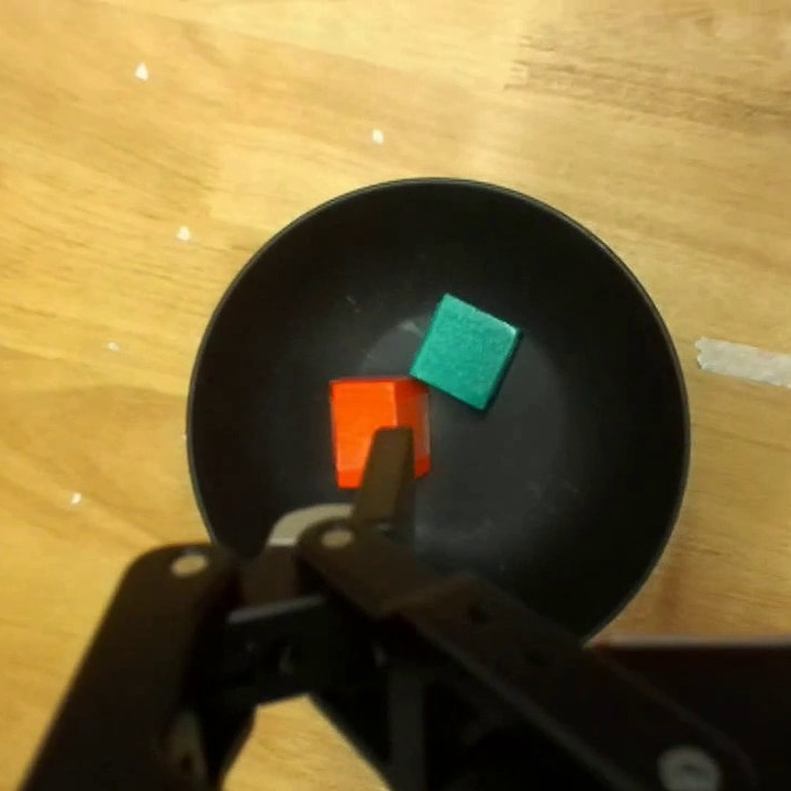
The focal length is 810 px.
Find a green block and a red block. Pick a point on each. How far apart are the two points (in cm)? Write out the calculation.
Green block: at (467, 352), depth ≈ 31.9 cm
Red block: at (357, 423), depth ≈ 30.5 cm
Offset across the image ≈ 5.0 cm
Depth offset = 31.9 − 30.5 = 1.4 cm
Distance = √(offset across the image² + depth offset²) = √(5.0² + 1.4²) = 5.2 cm
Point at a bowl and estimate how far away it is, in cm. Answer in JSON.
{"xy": [575, 438], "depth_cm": 32.8}
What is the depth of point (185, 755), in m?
0.079
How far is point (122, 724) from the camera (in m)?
0.080
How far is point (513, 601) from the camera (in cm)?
9.4
